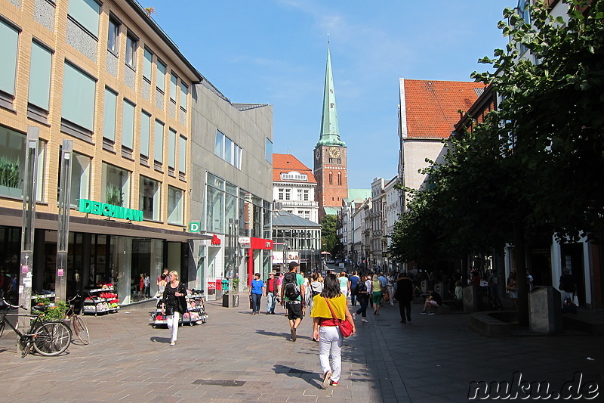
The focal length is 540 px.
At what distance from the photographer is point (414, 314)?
20891 millimetres

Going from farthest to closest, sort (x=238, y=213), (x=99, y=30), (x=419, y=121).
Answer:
(x=419, y=121), (x=238, y=213), (x=99, y=30)

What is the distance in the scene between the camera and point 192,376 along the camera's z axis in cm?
867

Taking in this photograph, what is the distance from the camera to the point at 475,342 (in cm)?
1216

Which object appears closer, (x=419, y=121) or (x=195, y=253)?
(x=195, y=253)

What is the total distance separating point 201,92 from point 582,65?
27.6m

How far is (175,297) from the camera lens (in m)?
12.9

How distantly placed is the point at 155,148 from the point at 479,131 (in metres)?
15.6

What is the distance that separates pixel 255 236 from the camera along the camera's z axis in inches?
1768

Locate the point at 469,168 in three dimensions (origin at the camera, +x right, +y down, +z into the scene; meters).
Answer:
(4.58, -0.91, 14.77)

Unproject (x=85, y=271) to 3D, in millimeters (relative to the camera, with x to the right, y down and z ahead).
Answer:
(-7901, 2537, 19797)

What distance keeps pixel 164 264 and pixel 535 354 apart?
21089 millimetres

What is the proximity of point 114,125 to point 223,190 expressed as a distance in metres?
14.7

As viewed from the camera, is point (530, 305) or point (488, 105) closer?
point (530, 305)

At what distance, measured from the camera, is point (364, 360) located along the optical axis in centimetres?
1061

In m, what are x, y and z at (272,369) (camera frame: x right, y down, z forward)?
(-0.50, 2.91, 9.41)

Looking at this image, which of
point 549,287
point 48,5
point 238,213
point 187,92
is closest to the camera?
point 549,287

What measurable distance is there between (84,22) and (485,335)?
16.6 metres

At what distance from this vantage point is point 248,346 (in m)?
12.3

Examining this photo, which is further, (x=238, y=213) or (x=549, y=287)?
(x=238, y=213)

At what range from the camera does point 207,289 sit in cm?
3191

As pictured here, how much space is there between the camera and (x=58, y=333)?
10.9m

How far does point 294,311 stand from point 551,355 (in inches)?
229
